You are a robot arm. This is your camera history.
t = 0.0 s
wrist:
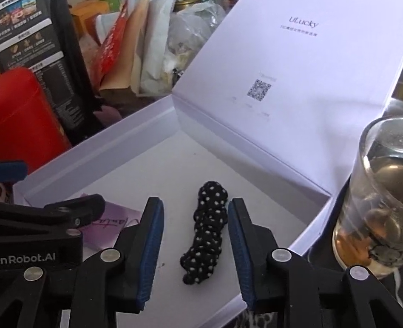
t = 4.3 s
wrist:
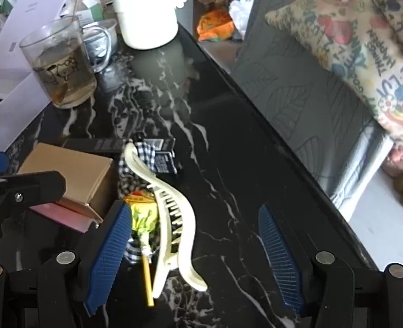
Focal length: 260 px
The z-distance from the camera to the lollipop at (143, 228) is 6.5 inches.
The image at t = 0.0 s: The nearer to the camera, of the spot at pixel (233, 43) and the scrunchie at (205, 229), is the scrunchie at (205, 229).
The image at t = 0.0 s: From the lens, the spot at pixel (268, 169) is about 8.9 inches away.
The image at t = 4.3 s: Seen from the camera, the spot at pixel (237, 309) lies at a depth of 6.1 inches.
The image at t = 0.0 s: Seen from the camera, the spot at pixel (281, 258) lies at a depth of 3.2 inches.
